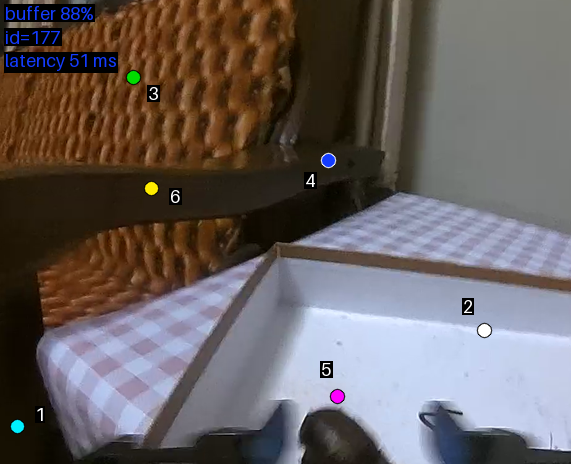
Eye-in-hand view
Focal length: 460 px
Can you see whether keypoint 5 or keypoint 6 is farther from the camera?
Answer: keypoint 6
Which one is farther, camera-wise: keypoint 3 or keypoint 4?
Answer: keypoint 3
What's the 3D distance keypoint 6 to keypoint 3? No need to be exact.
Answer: 20 inches
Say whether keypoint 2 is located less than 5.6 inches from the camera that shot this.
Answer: no
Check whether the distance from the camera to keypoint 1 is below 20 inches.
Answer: yes
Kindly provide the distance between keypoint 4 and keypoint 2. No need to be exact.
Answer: 12 inches
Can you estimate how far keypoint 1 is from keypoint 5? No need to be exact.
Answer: 10 inches
